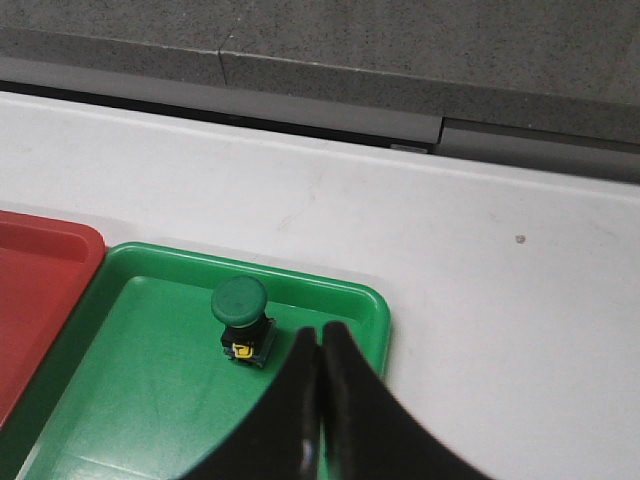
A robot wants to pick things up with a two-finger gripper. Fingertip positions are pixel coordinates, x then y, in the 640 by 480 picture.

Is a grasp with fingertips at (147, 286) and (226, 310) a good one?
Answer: No

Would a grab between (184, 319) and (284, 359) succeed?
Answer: Yes

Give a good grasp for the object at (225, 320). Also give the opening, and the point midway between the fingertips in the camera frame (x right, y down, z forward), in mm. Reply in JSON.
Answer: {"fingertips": [[203, 335], [285, 307]], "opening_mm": 61, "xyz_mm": [-52, 67, 357]}

